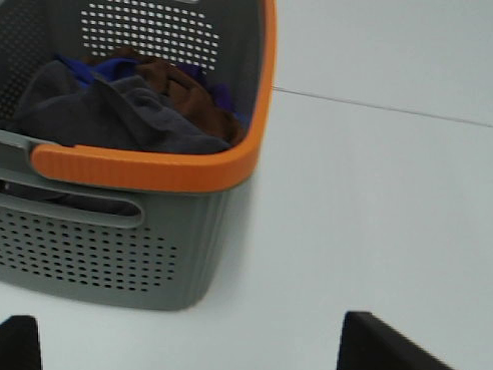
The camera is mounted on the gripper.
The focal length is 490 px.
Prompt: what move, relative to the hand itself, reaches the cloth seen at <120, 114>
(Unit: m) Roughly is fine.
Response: 0.06 meters to the left, 0.00 meters up and 0.35 meters forward, relative to the hand.

